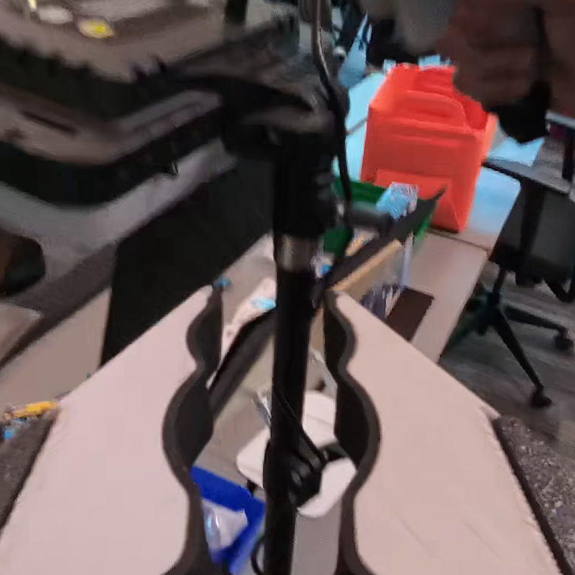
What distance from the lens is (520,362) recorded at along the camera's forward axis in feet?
6.77

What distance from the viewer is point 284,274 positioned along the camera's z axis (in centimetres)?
28.3

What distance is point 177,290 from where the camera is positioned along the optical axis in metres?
0.28

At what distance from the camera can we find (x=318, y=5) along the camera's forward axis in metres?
0.26

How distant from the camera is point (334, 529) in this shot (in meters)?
0.84

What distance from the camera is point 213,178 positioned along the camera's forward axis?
27.0cm

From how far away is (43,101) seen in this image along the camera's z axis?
21.0 centimetres

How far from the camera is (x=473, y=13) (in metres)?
0.30
